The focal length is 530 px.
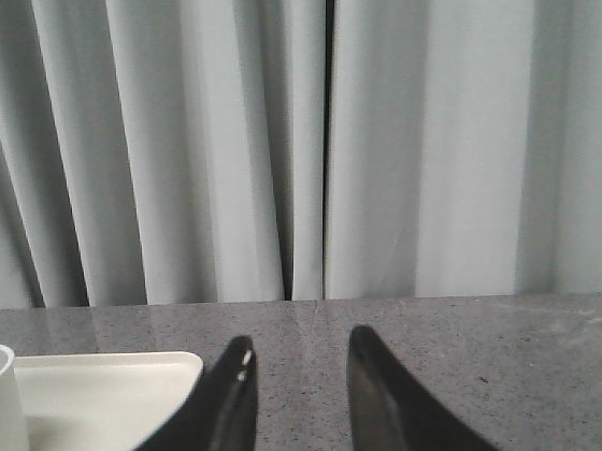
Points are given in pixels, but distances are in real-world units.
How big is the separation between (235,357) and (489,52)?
1.907ft

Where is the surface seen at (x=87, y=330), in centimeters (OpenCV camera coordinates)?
(-25.9, 12.7, 64.5)

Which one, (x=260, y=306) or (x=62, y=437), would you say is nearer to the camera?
(x=62, y=437)

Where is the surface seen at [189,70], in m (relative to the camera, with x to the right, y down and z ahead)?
(-0.136, -0.189, 0.646)

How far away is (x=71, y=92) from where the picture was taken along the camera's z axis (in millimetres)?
650

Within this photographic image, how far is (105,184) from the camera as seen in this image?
0.698m

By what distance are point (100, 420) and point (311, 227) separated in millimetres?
322

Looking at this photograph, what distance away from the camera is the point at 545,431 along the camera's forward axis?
0.410 meters

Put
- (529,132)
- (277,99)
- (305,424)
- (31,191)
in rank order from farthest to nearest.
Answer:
(31,191), (277,99), (529,132), (305,424)

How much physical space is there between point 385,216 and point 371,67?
184mm

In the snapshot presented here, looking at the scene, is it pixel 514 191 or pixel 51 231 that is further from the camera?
pixel 51 231

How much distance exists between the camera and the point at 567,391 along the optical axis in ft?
1.500

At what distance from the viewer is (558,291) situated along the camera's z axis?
27.37 inches

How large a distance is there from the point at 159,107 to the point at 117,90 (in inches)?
2.52

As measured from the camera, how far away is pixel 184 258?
0.712 metres

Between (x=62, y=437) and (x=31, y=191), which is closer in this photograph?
(x=62, y=437)

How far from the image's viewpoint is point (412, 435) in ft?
0.238

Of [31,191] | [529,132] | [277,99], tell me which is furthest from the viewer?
[31,191]

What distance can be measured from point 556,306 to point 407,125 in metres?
0.273

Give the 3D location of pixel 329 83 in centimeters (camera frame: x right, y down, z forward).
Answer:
(3.4, -17.0, 63.2)

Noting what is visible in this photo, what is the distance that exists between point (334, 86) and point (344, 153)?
0.255ft

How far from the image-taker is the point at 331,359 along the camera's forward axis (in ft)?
1.761

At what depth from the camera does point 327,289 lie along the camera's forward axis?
68.9 centimetres
